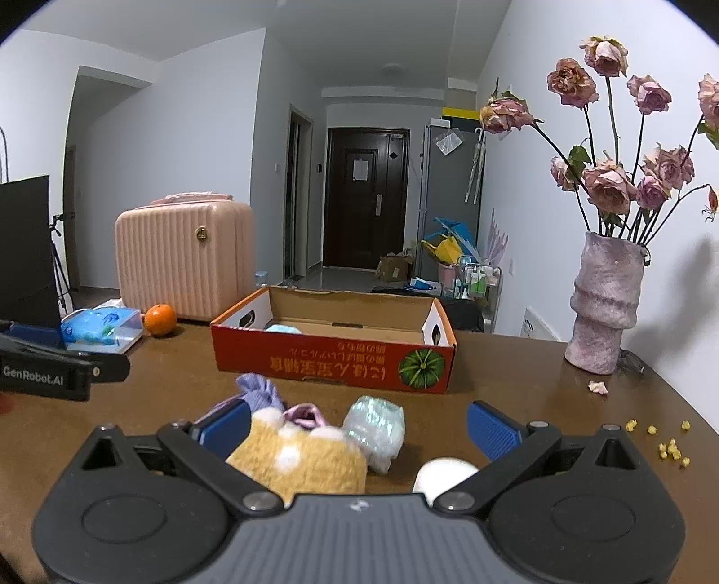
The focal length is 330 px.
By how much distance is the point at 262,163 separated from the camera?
2.688 meters

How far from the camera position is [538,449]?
2.86 inches

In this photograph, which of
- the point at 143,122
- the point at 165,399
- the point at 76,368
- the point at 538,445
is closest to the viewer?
the point at 538,445

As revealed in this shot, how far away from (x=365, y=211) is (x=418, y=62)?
89.54 inches

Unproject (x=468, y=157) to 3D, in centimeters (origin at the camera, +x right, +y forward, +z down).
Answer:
(95.9, 260.0, -147.7)

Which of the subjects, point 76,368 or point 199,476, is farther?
point 76,368

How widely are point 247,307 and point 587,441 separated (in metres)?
0.529

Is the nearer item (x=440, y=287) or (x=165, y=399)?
(x=165, y=399)

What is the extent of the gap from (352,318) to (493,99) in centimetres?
44.6

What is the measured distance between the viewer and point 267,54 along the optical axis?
219.6 cm

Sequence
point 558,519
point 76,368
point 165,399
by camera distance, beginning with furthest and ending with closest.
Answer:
point 165,399, point 76,368, point 558,519

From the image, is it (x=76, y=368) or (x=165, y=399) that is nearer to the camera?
(x=76, y=368)

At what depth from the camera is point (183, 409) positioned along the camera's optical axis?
1.145ft

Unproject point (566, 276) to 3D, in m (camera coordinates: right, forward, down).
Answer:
(0.739, 1.031, -0.170)

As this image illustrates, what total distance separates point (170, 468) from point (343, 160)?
4.914 m

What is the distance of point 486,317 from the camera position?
200.8cm

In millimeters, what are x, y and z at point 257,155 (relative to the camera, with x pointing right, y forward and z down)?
(-904, 2563, -1469)

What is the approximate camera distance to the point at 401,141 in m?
4.160

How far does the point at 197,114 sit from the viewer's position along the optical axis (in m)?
2.358

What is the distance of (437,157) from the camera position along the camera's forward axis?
265.5 cm

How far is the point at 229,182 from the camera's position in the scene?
2554 millimetres

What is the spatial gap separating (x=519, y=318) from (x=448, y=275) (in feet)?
3.574

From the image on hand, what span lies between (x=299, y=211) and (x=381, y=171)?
4.555ft
